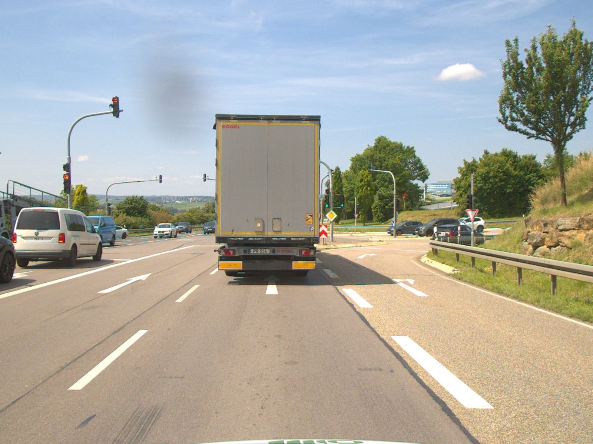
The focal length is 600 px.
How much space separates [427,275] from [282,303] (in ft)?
26.3

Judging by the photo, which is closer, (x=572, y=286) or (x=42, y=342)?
(x=42, y=342)

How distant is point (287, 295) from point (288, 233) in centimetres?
192

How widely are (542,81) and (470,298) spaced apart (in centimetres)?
920

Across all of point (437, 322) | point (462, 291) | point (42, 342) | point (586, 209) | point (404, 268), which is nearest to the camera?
point (42, 342)

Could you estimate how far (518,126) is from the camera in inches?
767

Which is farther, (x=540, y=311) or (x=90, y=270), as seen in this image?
(x=90, y=270)

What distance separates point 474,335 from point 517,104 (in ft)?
40.3

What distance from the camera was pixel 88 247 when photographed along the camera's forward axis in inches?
818

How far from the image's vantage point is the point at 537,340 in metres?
8.15

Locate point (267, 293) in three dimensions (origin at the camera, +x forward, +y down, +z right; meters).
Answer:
(12.96, 1.48, -0.64)

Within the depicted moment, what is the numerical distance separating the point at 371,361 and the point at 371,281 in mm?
9282

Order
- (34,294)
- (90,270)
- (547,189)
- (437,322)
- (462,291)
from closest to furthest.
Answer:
1. (437,322)
2. (34,294)
3. (462,291)
4. (90,270)
5. (547,189)

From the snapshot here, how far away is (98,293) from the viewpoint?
41.7ft

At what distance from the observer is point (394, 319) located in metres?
9.58

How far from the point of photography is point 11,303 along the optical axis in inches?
434

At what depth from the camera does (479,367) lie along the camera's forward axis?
660cm

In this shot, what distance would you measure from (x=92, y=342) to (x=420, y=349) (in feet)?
13.6

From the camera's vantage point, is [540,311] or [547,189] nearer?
[540,311]

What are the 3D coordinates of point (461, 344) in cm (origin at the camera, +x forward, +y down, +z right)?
(771, 149, 211)

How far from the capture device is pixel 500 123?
19.6m

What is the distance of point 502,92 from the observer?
738 inches

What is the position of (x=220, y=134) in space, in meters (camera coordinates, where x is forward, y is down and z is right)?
(14.12, -1.99, -1.80)
